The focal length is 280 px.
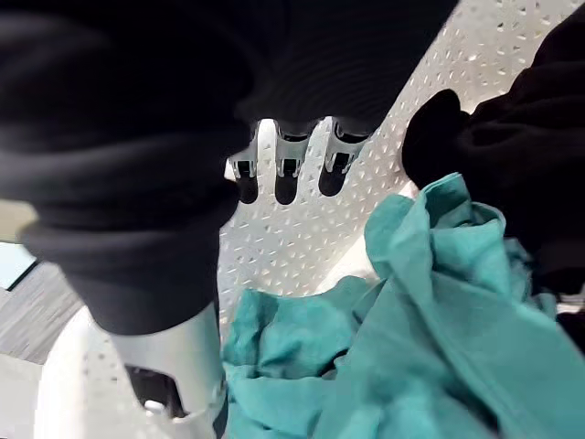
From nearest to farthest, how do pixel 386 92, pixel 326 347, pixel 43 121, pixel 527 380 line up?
pixel 43 121
pixel 386 92
pixel 527 380
pixel 326 347

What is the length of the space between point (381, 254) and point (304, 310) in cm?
7.5

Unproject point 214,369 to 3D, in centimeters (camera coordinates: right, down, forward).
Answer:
(-2.1, 4.2, 8.2)

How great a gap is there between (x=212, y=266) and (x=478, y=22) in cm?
25.0

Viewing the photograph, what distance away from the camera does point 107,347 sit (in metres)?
0.152

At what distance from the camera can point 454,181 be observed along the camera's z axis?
0.574ft

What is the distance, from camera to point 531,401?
12.2 cm

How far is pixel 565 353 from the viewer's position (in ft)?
0.370

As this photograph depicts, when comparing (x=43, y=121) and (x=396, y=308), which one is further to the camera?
(x=396, y=308)

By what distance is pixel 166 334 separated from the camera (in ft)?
0.227

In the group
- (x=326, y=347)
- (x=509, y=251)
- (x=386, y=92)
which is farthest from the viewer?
(x=326, y=347)

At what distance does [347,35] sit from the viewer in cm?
5.3

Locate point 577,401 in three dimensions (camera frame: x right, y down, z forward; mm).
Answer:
(118, 70, 107)

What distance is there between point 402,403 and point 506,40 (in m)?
0.246

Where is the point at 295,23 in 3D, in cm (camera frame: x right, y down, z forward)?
(0.2, -3.6, 4.7)

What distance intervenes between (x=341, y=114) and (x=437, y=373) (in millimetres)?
142

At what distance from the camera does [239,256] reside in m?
0.208

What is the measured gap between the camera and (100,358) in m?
0.150

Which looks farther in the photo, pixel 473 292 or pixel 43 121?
pixel 473 292

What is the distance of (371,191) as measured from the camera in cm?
24.4

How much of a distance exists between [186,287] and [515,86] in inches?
9.15

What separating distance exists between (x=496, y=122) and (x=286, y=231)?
159 mm
